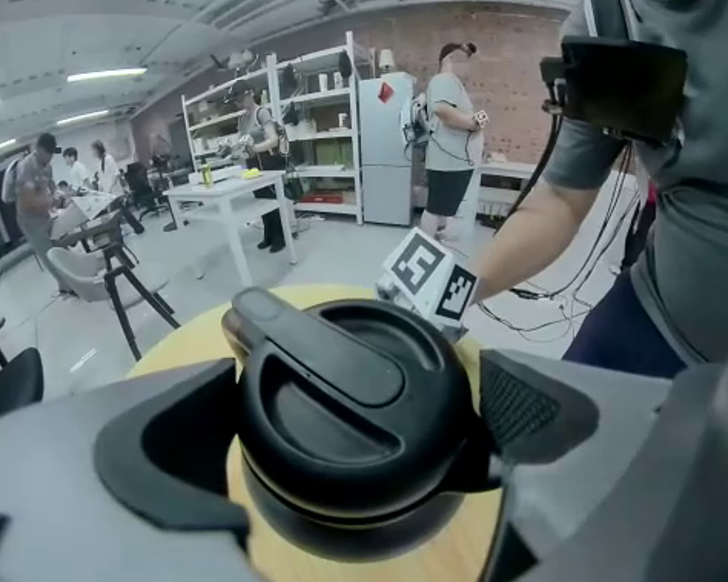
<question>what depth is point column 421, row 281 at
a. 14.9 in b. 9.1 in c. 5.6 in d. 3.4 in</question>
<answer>b. 9.1 in</answer>
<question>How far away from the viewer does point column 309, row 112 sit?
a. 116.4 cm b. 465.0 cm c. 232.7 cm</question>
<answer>c. 232.7 cm</answer>
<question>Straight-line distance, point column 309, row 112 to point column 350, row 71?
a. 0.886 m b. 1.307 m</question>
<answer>a. 0.886 m</answer>
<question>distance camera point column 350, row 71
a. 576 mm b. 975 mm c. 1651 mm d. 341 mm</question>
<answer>c. 1651 mm</answer>
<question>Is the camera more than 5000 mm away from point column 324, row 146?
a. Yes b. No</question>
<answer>b. No</answer>
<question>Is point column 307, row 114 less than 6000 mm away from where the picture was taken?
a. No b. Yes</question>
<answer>b. Yes</answer>
